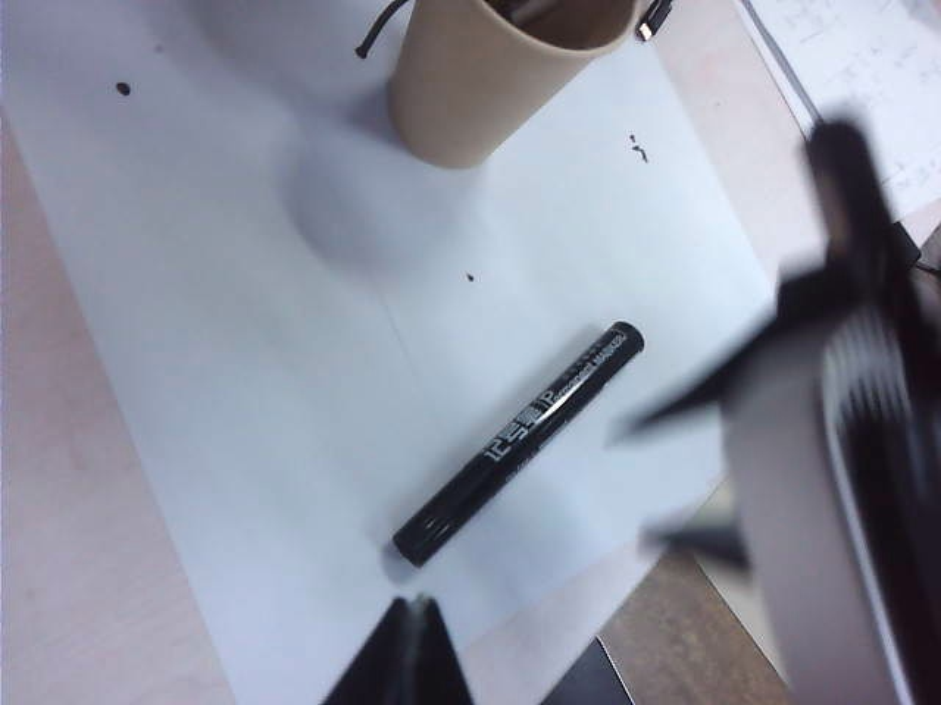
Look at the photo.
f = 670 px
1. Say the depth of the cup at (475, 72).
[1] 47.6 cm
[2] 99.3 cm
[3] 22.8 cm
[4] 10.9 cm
[3] 22.8 cm
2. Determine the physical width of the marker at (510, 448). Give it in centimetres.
1.6 cm
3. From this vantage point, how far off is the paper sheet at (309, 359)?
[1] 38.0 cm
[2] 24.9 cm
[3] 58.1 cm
[2] 24.9 cm
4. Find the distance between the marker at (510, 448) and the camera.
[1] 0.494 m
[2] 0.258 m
[2] 0.258 m
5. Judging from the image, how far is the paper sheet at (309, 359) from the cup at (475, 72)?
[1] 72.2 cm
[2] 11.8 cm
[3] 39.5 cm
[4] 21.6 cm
[2] 11.8 cm
